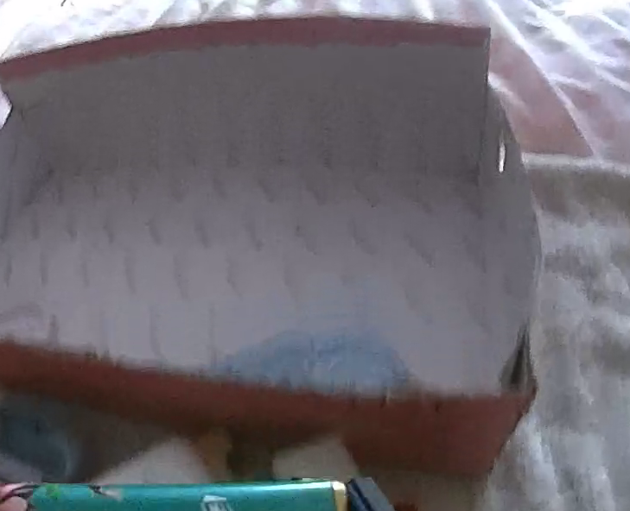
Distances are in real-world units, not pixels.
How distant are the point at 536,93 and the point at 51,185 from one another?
0.335 metres

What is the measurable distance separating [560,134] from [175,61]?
0.237 m

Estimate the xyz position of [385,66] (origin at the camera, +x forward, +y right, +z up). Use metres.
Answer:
(0.242, 0.038, 0.090)

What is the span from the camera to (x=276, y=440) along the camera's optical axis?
176mm

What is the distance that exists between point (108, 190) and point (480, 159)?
212 mm

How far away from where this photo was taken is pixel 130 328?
221 mm

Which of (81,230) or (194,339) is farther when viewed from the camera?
(81,230)

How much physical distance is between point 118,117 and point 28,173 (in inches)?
2.99

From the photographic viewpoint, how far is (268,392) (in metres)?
0.149

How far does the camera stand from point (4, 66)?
259mm

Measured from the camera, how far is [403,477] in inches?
6.80

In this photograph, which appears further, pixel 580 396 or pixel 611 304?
pixel 611 304

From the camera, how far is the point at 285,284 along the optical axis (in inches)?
9.19

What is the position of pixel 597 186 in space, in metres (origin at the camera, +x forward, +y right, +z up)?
(0.268, 0.162, 0.044)

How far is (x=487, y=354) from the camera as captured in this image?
20.2 centimetres

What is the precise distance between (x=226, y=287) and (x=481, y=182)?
14.1 cm

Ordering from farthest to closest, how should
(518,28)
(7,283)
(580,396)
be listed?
(518,28) → (7,283) → (580,396)

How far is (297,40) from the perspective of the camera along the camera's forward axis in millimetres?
239

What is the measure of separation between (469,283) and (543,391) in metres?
0.057

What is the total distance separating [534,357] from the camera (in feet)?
0.670

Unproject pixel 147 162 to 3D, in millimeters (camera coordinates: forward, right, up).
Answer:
(309, -99, 59)

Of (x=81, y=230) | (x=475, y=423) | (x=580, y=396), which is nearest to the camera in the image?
(x=475, y=423)

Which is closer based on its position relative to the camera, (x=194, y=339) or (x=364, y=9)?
(x=194, y=339)
